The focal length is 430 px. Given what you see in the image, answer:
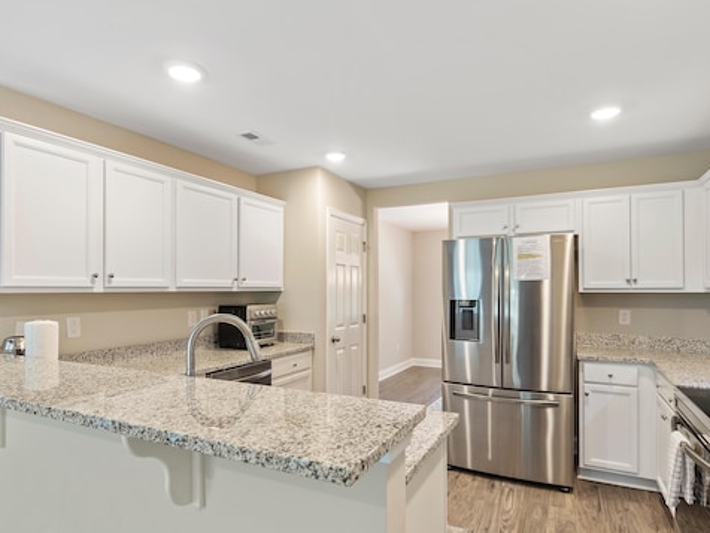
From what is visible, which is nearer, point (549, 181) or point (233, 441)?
point (233, 441)

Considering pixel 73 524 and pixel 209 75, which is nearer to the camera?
pixel 73 524

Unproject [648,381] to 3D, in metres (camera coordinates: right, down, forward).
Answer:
(1.99, 0.79, 2.96)

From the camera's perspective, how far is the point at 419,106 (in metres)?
2.61

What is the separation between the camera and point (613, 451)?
3050 mm

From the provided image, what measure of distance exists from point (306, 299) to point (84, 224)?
1926 mm

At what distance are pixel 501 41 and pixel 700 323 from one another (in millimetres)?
2876

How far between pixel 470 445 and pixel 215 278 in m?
2.34

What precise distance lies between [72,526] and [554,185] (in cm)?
398

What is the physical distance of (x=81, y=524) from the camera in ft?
4.51

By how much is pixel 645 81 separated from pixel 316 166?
240 centimetres

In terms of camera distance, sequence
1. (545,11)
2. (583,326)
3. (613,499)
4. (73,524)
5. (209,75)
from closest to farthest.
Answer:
1. (73,524)
2. (545,11)
3. (209,75)
4. (613,499)
5. (583,326)

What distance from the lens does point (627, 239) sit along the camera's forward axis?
133 inches

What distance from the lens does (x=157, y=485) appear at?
4.02 ft

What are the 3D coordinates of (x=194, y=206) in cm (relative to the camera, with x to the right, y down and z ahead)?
(-115, -42, 311)

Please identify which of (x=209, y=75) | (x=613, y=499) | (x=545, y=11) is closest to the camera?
(x=545, y=11)

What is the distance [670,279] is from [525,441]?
1.59 meters

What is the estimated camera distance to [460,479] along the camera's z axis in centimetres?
322

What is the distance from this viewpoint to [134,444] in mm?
1089

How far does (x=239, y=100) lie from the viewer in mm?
2509

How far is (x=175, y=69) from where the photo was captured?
2.14 meters

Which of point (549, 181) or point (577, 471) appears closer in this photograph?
point (577, 471)

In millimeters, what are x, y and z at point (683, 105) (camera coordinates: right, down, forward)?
(1894, -922, 2587)
